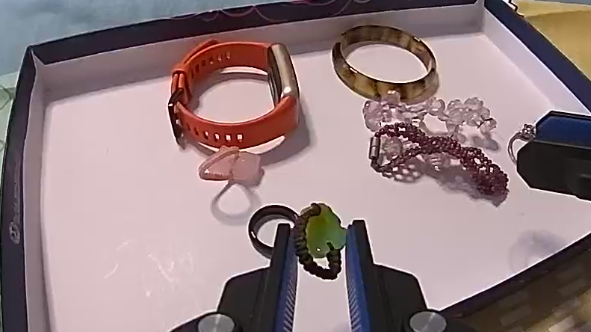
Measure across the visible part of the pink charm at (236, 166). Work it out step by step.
Actual size ≈ 2.7 cm
Edge pixels: (203, 161), (262, 170)
Apparent size = √((262 − 203)² + (170 − 161)²) = 60 px
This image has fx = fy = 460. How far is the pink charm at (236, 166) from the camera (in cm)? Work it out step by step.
Distance from the camera = focal length × actual size ÷ apparent size = 460 × 2.7 ÷ 60 = 20.7 cm
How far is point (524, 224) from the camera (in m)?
0.198
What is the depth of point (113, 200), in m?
0.185
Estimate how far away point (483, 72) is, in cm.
28.1
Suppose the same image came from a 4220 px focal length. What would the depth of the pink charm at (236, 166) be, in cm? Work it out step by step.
Distance from the camera = focal length × actual size ÷ apparent size = 4220 × 2.7 ÷ 60 = 189.9 cm
